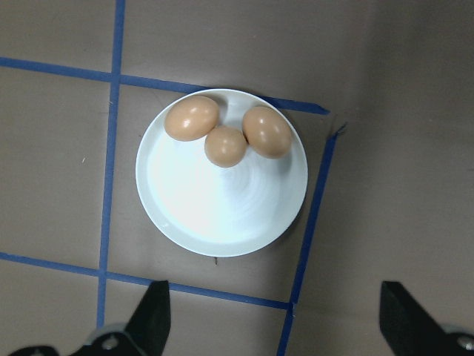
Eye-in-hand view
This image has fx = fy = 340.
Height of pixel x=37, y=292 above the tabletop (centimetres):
0
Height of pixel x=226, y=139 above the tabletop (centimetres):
4
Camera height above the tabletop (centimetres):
37
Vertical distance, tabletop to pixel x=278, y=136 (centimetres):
4
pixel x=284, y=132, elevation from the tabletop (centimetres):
3
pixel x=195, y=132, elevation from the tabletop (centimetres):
4
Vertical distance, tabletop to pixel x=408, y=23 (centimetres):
0
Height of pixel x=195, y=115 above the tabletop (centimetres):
4
